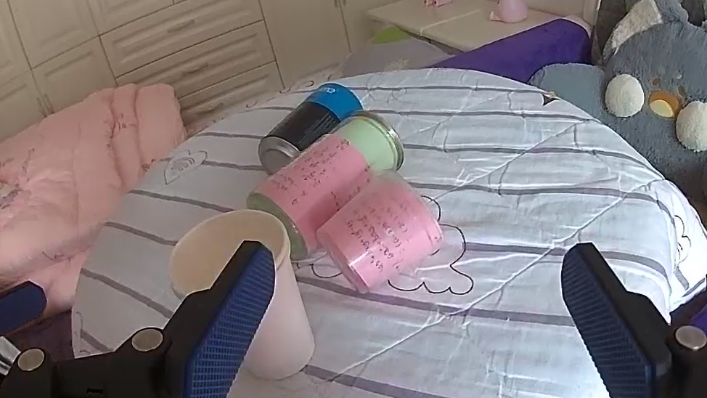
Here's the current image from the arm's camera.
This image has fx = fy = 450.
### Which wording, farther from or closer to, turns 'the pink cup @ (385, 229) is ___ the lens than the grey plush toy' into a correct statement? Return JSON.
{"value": "closer to"}

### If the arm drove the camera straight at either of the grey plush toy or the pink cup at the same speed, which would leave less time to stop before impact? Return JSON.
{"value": "the pink cup"}

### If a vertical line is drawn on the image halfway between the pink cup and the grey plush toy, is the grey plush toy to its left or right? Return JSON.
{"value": "right"}

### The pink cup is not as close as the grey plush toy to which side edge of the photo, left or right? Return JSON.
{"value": "right"}

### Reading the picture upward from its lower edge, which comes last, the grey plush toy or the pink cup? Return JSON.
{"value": "the grey plush toy"}

